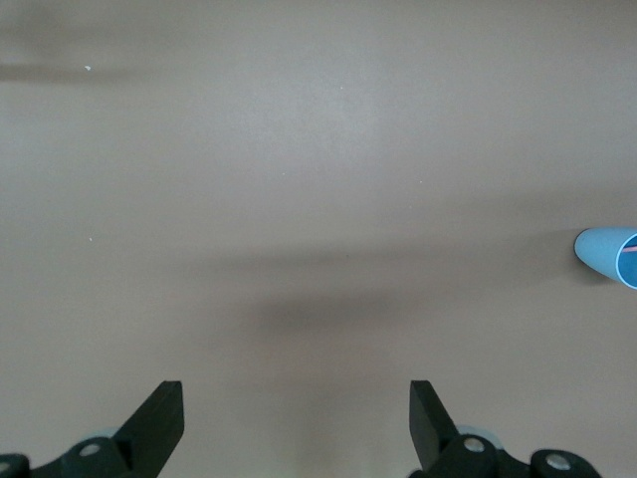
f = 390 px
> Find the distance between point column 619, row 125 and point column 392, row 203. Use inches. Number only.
13.4
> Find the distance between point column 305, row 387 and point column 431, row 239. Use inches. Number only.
12.4
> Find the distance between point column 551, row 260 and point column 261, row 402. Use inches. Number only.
20.3
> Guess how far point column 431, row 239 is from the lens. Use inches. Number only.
22.9
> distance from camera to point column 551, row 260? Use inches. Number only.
23.2
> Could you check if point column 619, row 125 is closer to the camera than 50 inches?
yes
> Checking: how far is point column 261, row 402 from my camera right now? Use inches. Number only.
25.2
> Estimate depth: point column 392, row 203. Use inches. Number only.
22.4
